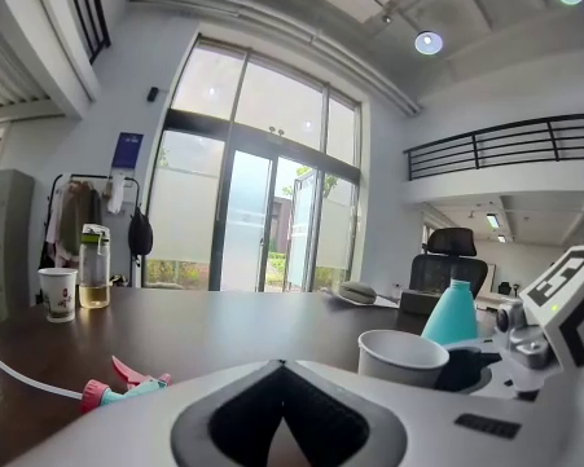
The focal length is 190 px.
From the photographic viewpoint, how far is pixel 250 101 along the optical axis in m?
2.798

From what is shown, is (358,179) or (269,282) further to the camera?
(358,179)

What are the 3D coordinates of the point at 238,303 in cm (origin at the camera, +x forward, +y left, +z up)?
(49.9, 14.5, -19.1)

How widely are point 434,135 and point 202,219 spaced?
4.755 meters

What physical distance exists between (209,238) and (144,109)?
1.875 m

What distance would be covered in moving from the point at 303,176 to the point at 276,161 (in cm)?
65.1

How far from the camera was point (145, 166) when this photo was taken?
1.884 meters

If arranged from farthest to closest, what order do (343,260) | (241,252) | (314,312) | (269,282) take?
(343,260) > (269,282) > (241,252) > (314,312)

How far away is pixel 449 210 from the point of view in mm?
4277

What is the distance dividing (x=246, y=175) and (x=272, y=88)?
1.675 m

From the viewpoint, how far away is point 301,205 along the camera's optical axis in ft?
11.326

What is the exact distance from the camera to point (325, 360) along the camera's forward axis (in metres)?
0.253

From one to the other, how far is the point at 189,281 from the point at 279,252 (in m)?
1.511

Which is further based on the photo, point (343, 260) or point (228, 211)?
point (343, 260)

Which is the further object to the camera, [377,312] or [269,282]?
[269,282]

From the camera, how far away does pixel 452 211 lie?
4296 millimetres

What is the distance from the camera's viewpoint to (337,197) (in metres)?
3.543

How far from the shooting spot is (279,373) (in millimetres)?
87

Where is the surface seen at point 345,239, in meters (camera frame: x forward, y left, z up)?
(3.614, -0.991, -0.110)

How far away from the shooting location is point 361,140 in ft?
12.328

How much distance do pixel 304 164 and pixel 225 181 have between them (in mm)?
1363

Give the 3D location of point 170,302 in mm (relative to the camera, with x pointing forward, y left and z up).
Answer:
(412, 303, -165)

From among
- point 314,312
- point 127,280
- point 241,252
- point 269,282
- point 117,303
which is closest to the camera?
point 117,303
